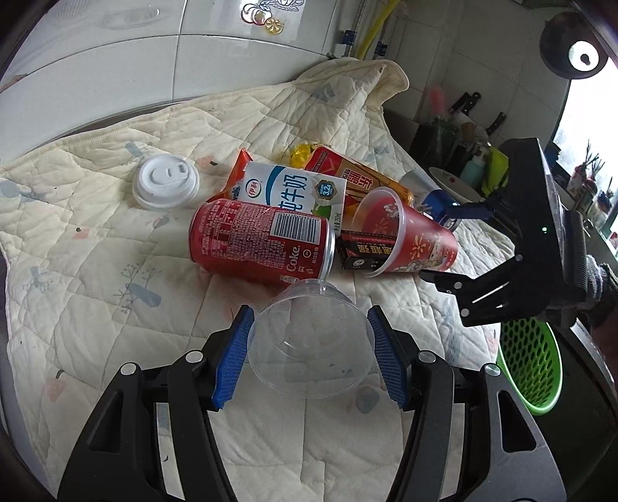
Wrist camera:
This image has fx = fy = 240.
Operator: The surface at <493, 179>: more than 12 inches from the lens or not? (Y/N)
Robot: Y
Operator: Distance between the surface at <258, 384> and the surface at <493, 179> please
Answer in inches. Digits only.
Robot: 27.6
Operator: From the camera's point of view, is the surface at <361, 145> more than 9 inches away? (Y/N)
Robot: Y
